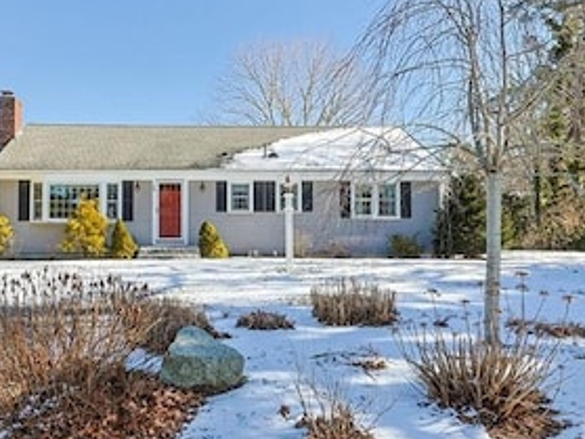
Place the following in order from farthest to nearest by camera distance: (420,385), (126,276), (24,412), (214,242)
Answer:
(214,242), (126,276), (420,385), (24,412)

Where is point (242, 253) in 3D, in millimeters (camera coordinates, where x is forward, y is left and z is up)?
(17819, 1631, -1019)

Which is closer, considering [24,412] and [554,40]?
[24,412]

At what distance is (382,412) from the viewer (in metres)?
4.04

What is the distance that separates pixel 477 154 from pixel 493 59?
73 centimetres

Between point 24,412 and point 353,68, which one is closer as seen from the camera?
point 24,412

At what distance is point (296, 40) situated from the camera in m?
28.4

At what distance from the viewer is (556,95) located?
15.6 feet

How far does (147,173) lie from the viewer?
1711cm

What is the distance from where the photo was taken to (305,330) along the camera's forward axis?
6.42m

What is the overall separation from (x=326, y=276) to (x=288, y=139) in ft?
32.5

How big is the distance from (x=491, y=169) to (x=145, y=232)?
1417 cm

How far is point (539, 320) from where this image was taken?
7149 millimetres

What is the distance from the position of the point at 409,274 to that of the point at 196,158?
8992 mm

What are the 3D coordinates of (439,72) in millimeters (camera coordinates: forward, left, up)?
(4726, -1113, 1152)

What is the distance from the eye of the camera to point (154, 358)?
16.6ft

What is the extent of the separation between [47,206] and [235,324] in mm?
12275

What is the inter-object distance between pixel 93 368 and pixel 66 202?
46.7 ft

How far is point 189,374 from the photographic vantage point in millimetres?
4428

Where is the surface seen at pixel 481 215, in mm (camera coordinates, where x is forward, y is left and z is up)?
(17303, -5176, 137)

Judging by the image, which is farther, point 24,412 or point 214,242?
point 214,242

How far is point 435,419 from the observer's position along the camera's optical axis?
4010 millimetres

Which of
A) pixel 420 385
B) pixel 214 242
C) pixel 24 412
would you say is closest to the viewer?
pixel 24 412
